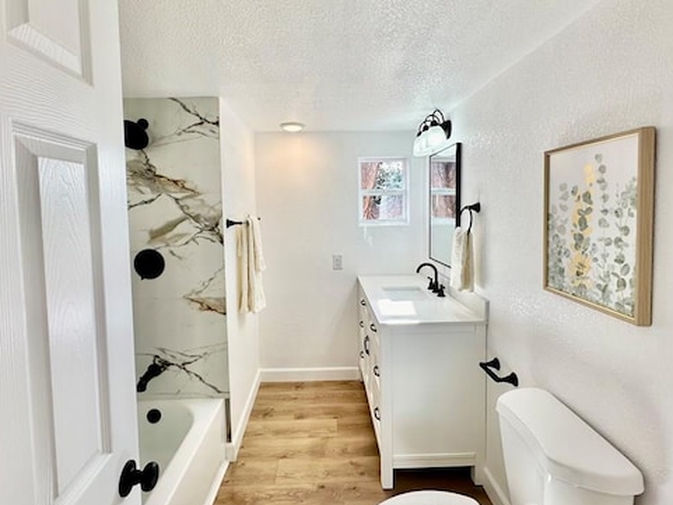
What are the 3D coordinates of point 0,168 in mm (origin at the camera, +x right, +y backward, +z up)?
(-447, -501, 113)

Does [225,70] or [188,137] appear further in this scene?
[188,137]

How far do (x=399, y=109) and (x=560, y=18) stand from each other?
131 cm

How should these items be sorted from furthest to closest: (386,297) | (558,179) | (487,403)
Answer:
1. (386,297)
2. (487,403)
3. (558,179)

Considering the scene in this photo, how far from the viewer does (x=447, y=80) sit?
6.18ft

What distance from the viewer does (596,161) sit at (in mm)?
1150

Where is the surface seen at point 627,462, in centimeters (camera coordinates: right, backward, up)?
(79, -110, -57)

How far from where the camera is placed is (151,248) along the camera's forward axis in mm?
2241

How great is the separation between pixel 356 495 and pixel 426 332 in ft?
3.08

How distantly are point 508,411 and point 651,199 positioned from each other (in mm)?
814

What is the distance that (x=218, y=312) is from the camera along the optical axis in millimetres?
2293

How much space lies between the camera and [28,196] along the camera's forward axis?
1.84ft

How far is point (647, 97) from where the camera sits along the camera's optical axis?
0.98 meters

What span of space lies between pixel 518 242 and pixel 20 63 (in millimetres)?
1718

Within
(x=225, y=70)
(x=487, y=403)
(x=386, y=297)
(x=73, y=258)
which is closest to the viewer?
(x=73, y=258)

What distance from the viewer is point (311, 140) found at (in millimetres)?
3205

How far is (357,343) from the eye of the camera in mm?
3444

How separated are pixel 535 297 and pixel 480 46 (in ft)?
3.34

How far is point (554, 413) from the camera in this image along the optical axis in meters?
1.33

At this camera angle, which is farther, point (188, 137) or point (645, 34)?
point (188, 137)

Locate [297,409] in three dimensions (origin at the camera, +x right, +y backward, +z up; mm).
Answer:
(-297, -3007, -1172)

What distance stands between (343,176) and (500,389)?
199 cm

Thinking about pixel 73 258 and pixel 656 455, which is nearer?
pixel 73 258
